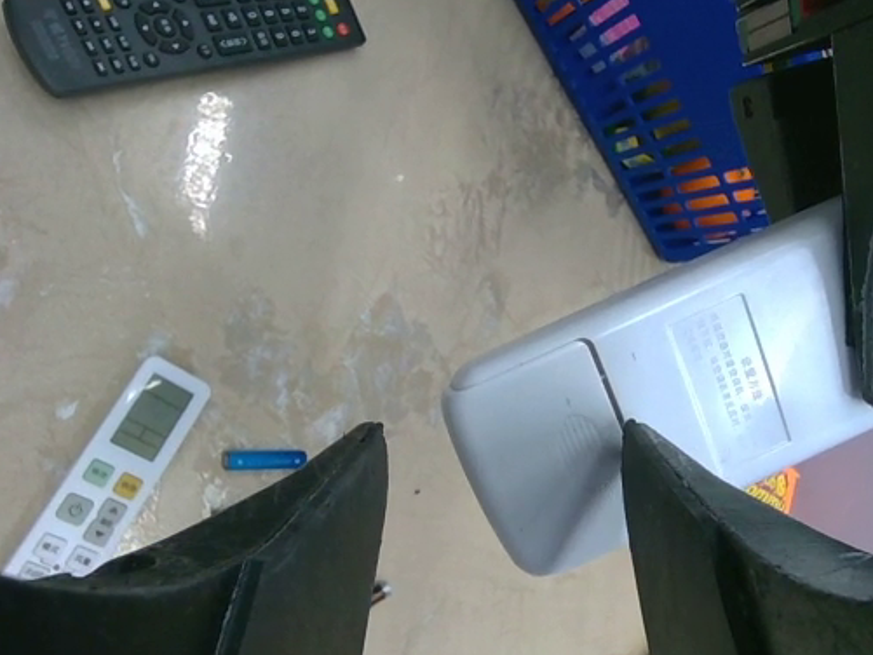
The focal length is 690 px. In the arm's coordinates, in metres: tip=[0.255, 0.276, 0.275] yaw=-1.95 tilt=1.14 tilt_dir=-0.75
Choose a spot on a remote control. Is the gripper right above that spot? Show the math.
Remote control: pixel (107, 486)
Spot straight below the gripper: (503, 436)
Gap right in the picture ≈ -0.040 m
Gap up in the picture ≈ -0.021 m
Picture right, in the arm's axes = (cos(yaw), sin(yaw)) = (cos(-1.95), sin(-1.95)) = (-0.370, -0.929)
Picture up, in the arm's axes = (-sin(yaw), cos(yaw)) = (0.929, -0.370)
Move = gap right * picture right + gap up * picture up = -0.040 * (-0.370, -0.929) + (-0.021) * (0.929, -0.370) = (-0.005, 0.045) m
Target = tip + move = (0.255, 0.276) + (-0.005, 0.045) = (0.250, 0.321) m
Length of the move = sqrt((-0.005)^2 + 0.045^2) = 0.045 m
Lined up (within 0.02 m)? 0.045 >= 0.02, so no
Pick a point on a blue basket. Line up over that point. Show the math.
Blue basket: pixel (626, 4)
Spot straight below the gripper: (503, 436)
Gap right in the picture ≈ 0.230 m
Gap up in the picture ≈ 0.292 m
Picture right, in the arm's axes = (cos(yaw), sin(yaw)) = (cos(-1.95), sin(-1.95)) = (-0.370, -0.929)
Picture up, in the arm's axes = (-sin(yaw), cos(yaw)) = (0.929, -0.370)
Move = gap right * picture right + gap up * picture up = 0.230 * (-0.370, -0.929) + 0.292 * (0.929, -0.370) = (0.186, -0.322) m
Target = tip + move = (0.255, 0.276) + (0.186, -0.322) = (0.441, -0.046) m
Length of the move = sqrt(0.186^2 + (-0.322)^2) = 0.372 m
Lined up already (within 0.02 m)? 0.372 >= 0.02, so no
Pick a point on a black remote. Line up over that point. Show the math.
Black remote: pixel (84, 39)
Spot straight below the gripper: (503, 436)
Gap right in the picture ≈ -0.065 m
Gap up in the picture ≈ 0.186 m
Picture right, in the arm's axes = (cos(yaw), sin(yaw)) = (cos(-1.95), sin(-1.95)) = (-0.370, -0.929)
Picture up, in the arm's axes = (-sin(yaw), cos(yaw)) = (0.929, -0.370)
Move = gap right * picture right + gap up * picture up = -0.065 * (-0.370, -0.929) + 0.186 * (0.929, -0.370) = (0.197, -0.008) m
Target = tip + move = (0.255, 0.276) + (0.197, -0.008) = (0.452, 0.268) m
Length of the move = sqrt(0.197^2 + (-0.008)^2) = 0.197 m
Lined up already (within 0.02 m)? 0.197 >= 0.02, so no
